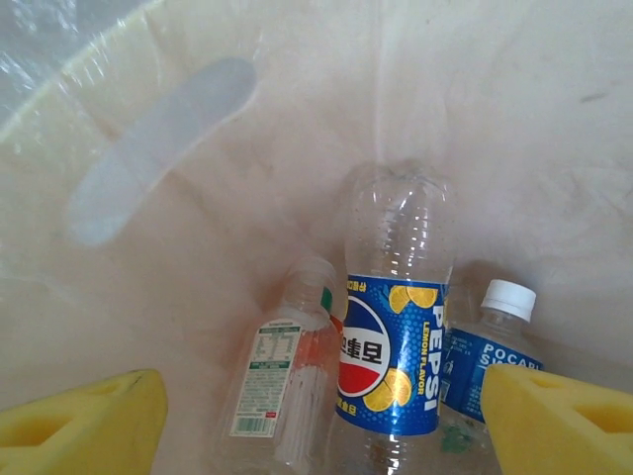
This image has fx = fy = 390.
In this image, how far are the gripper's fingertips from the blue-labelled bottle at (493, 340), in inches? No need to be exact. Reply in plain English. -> Approximately 7 inches.
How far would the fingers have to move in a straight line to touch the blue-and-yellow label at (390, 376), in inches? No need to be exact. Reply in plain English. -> It's 4 inches.
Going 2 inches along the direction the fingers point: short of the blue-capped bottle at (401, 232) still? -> Yes.
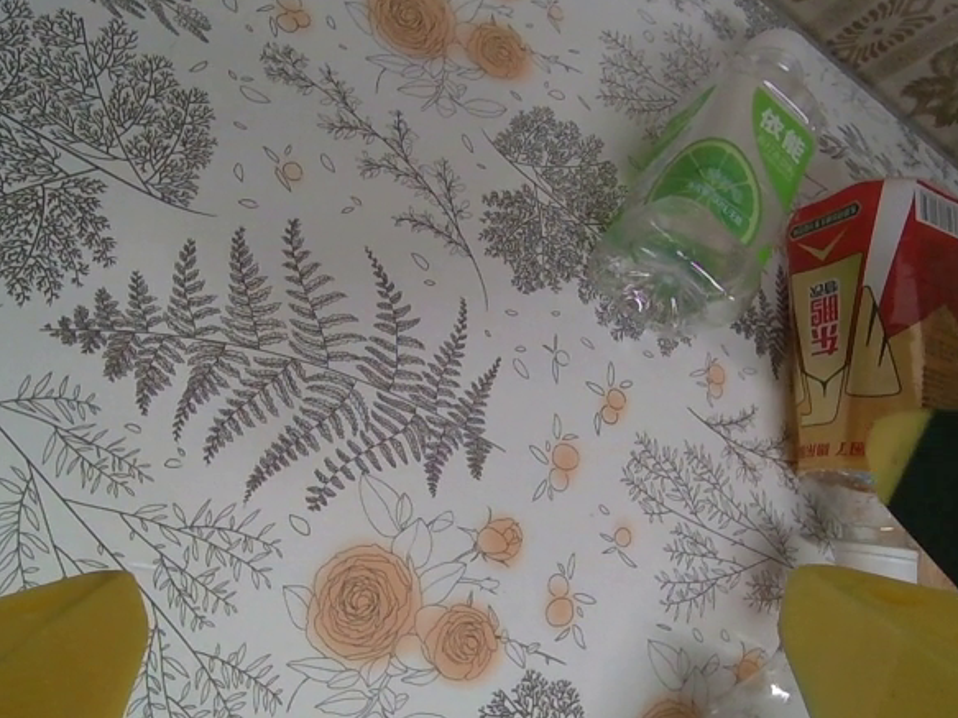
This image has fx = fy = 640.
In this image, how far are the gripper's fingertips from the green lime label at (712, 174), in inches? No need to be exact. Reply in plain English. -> Approximately 8 inches.
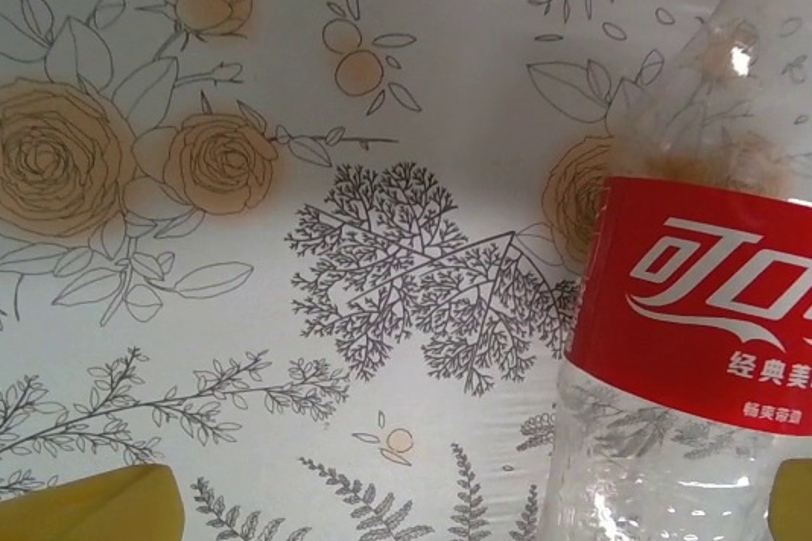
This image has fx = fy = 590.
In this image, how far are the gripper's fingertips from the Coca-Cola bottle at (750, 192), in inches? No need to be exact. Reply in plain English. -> Approximately 3 inches.
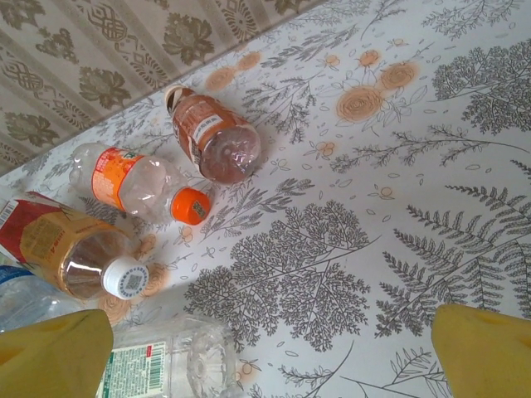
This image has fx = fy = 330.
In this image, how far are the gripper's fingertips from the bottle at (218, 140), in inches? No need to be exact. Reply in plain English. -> Approximately 7 inches.
